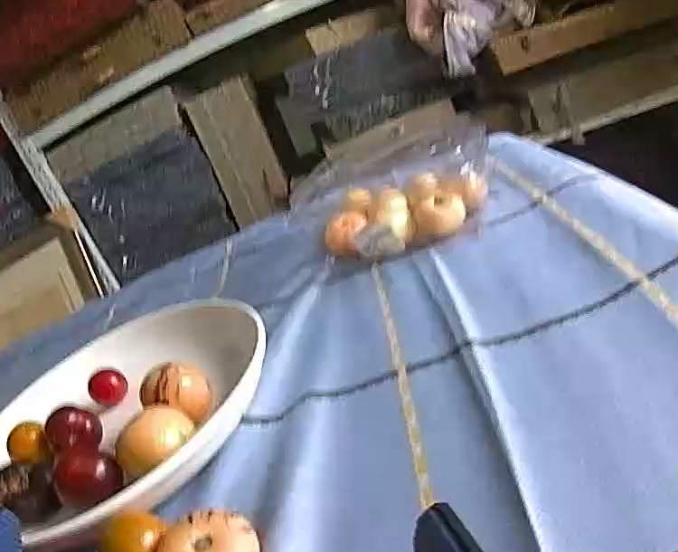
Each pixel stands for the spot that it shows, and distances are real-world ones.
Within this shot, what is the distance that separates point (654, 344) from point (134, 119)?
1.374 meters

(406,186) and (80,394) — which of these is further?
(406,186)

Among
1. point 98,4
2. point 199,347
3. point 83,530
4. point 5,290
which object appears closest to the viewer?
point 83,530

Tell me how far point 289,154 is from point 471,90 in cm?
52.1

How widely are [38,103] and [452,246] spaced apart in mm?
1269

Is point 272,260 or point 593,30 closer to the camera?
point 272,260

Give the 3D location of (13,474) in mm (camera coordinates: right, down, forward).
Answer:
(-197, 119, 281)

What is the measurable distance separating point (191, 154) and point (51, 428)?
1169mm

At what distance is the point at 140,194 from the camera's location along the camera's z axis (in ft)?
4.657

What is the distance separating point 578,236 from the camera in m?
0.371

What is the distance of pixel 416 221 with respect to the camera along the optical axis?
0.463 m

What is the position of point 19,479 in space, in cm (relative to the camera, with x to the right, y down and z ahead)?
(-19.1, 12.1, 28.0)

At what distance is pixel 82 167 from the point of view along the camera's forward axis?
4.537 feet

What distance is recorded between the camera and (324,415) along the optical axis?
11.85 inches

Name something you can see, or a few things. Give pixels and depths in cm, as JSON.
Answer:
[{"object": "blue checked tablecloth", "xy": [586, 402], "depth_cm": 23.5}]

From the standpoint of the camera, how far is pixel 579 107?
4.110 ft

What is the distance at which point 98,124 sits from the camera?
1349mm

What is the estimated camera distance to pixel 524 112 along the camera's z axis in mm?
1322
